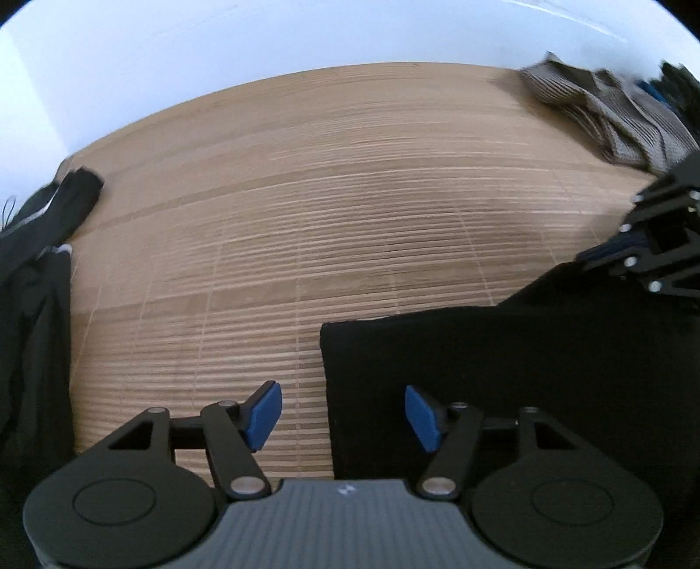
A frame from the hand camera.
What is the depth value of the spot at pixel (391, 449)?
(A) 67 millimeters
(B) 141 millimeters
B
Let me know the depth of the spot at pixel (229, 532).
(A) 23 millimeters
(B) 43 millimeters
(C) 6 millimeters
(D) 12 millimeters
B
The spot at pixel (292, 375) — depth?
(A) 332 millimeters
(B) 177 millimeters
(C) 95 millimeters
(D) 51 millimeters
B
please estimate depth for the spot at pixel (356, 289)
(A) 95 millimeters
(B) 203 millimeters
B
Guess how far the spot at pixel (71, 319) is from the lens.
(A) 217 millimeters
(B) 382 millimeters
A
Estimate how far from the lens the spot at pixel (599, 131) is.
(A) 270 millimeters
(B) 467 millimeters
(C) 1402 millimeters
(D) 809 millimeters
A
how far is the spot at pixel (206, 100) from the spot at pixel (391, 449) in real life
(A) 289 millimeters
(B) 2149 millimeters
(C) 564 millimeters
(D) 1101 millimeters
C
What's the distance from my viewpoint to the spot at pixel (206, 100)?
(A) 295 millimeters
(B) 203 millimeters
(C) 428 millimeters
(D) 620 millimeters
C
